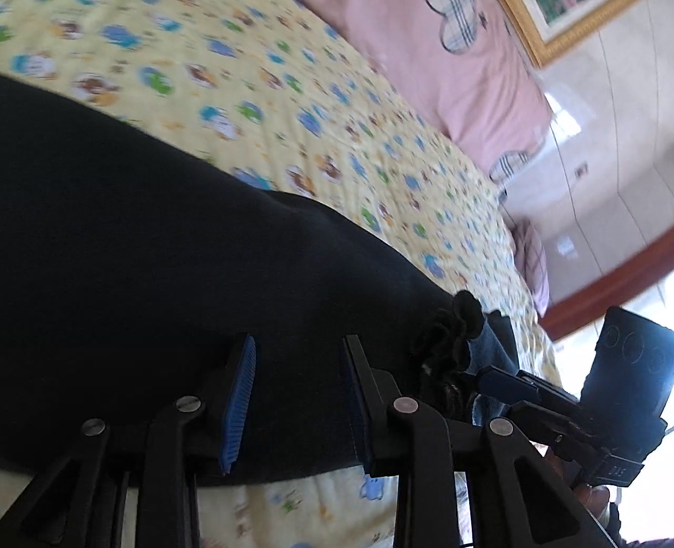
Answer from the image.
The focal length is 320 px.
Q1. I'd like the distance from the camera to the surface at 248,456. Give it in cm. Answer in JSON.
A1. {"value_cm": 11.2}

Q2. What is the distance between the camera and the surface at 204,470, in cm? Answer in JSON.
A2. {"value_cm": 6.2}

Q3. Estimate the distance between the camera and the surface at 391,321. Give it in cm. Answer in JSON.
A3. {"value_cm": 21.0}

